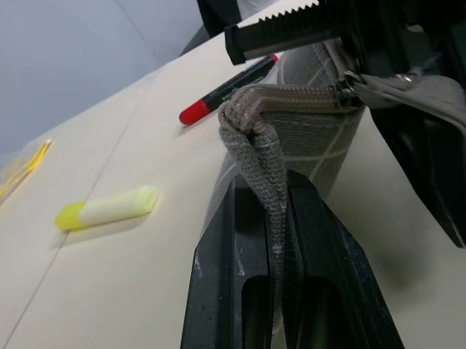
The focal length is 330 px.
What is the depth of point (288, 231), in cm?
6.7
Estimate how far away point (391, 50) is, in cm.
9.3
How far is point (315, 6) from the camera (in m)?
0.121
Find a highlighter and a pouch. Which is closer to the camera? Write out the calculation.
Highlighter: at (106, 208), depth ≈ 31.3 cm
Pouch: at (323, 127), depth ≈ 9.6 cm
Compare the depths: 9.6 < 31.3
Answer: pouch
